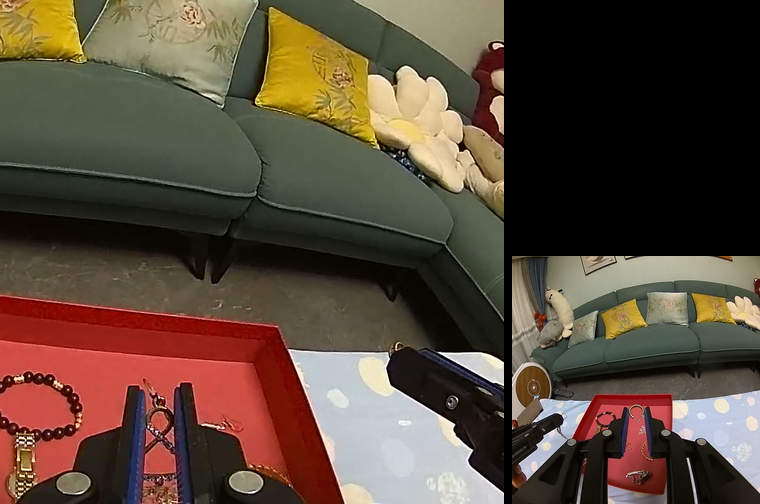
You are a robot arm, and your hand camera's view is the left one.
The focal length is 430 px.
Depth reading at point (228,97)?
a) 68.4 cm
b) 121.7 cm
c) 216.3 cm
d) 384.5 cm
b
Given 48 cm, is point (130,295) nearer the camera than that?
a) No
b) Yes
a
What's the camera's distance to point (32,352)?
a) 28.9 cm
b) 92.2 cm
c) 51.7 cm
a
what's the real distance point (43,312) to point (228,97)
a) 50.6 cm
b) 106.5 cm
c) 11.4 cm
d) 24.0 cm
b
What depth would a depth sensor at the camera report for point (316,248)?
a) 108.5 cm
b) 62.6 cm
a
